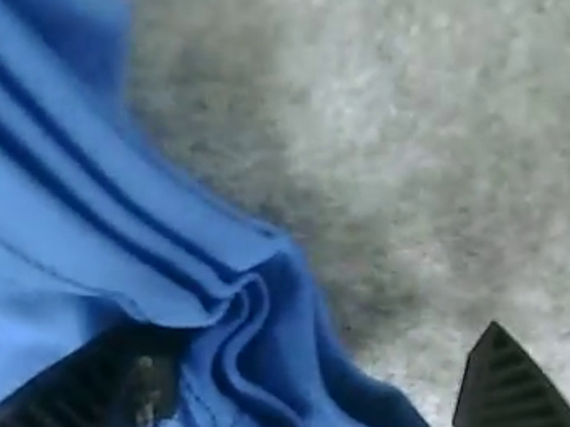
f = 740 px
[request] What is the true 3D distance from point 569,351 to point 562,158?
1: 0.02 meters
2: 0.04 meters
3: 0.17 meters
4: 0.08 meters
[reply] 2: 0.04 meters
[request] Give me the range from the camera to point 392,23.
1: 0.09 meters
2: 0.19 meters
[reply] 1: 0.09 meters
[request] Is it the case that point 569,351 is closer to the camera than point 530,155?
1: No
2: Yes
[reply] 1: No
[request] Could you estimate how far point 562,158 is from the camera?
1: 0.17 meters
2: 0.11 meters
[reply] 2: 0.11 meters
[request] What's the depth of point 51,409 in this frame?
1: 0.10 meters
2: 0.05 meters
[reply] 1: 0.10 meters
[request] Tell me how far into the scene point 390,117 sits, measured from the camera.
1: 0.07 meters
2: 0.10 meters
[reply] 2: 0.10 meters
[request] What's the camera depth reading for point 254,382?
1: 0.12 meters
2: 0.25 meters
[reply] 1: 0.12 meters
